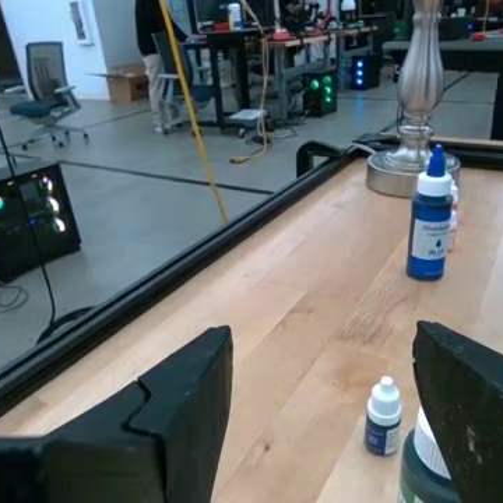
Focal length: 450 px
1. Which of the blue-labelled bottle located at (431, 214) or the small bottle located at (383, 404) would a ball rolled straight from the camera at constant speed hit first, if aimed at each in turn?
The small bottle
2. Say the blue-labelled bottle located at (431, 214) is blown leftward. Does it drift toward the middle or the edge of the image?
The middle
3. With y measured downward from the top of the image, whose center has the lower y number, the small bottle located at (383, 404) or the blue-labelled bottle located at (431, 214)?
The blue-labelled bottle
